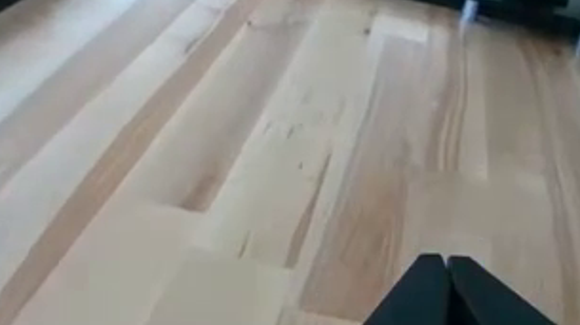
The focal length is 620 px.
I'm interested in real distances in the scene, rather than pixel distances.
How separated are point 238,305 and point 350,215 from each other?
7.6 centimetres

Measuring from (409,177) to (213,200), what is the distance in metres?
0.103

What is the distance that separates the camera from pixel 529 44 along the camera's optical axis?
494mm

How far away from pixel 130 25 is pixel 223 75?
84 millimetres

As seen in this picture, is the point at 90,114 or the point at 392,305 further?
the point at 90,114

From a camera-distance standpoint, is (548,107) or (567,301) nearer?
(567,301)

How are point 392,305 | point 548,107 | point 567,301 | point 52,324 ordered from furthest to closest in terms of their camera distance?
point 548,107 > point 567,301 > point 52,324 > point 392,305

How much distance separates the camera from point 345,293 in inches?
10.06

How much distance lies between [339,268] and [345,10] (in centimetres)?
29.3

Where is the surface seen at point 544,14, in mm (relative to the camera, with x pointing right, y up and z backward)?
(219, 129, -508)

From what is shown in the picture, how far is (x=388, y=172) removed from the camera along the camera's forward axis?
0.329 metres

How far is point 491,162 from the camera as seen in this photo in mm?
346

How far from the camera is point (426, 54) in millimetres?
455

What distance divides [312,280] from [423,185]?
3.72 inches

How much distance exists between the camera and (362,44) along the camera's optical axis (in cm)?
45.5

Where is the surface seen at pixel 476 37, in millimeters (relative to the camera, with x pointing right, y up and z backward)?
(154, 104, -495)

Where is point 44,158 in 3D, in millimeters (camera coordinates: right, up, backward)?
(-113, 1, -312)

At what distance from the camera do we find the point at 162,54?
40.9cm

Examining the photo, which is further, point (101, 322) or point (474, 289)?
point (101, 322)

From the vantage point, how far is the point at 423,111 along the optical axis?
15.16 inches

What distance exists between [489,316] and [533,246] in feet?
0.764

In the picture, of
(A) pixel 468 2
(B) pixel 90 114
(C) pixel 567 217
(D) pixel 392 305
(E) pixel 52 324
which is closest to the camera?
(D) pixel 392 305

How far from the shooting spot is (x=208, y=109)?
0.362 m
